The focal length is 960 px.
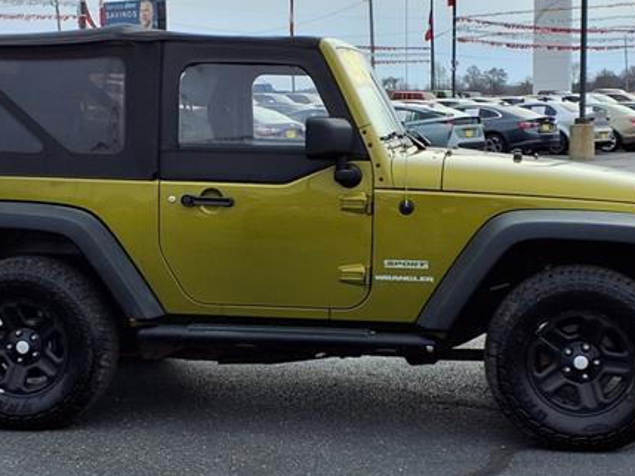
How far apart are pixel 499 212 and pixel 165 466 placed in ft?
6.22

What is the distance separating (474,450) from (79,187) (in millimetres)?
2245

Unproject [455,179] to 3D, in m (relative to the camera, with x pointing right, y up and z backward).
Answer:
(0.63, 0.27, -4.43)

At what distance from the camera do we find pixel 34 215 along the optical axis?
4.61m

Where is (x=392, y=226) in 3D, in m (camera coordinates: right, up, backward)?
(0.35, 0.05, -4.43)

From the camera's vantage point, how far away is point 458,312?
4419 millimetres

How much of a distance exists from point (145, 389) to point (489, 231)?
2259 millimetres

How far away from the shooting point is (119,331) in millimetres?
4945

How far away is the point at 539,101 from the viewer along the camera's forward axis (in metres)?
30.6

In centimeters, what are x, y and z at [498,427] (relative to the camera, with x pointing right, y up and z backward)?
(89, -94, -480)

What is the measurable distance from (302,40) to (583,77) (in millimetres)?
21944

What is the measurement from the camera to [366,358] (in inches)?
235

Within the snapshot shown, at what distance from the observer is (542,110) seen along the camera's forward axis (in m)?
28.0

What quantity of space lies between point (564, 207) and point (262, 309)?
148 cm

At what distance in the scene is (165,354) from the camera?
15.8 feet

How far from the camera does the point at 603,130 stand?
2818 cm

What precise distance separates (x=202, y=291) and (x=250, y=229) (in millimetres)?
403

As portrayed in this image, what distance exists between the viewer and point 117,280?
457 centimetres
